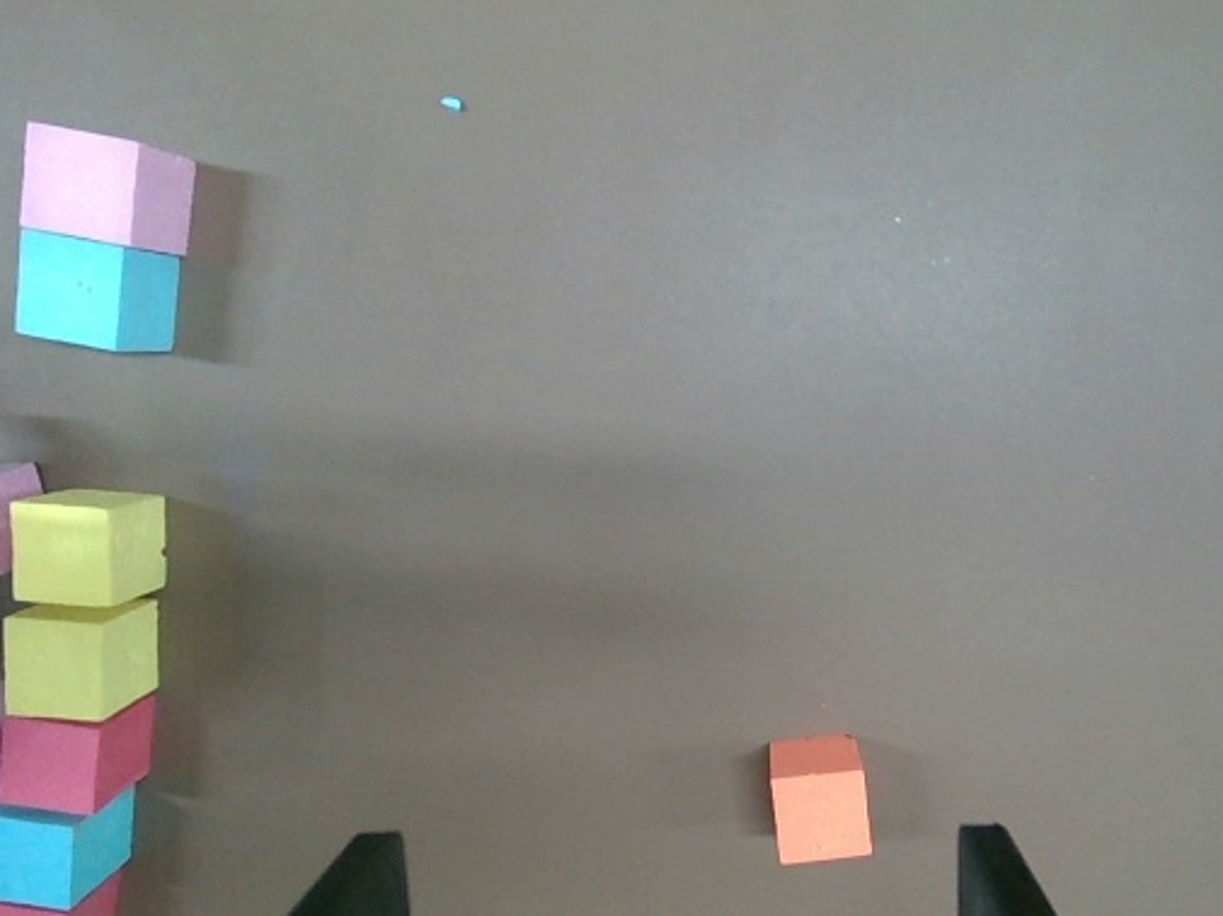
Measured across, the orange block comes to 2.4in.
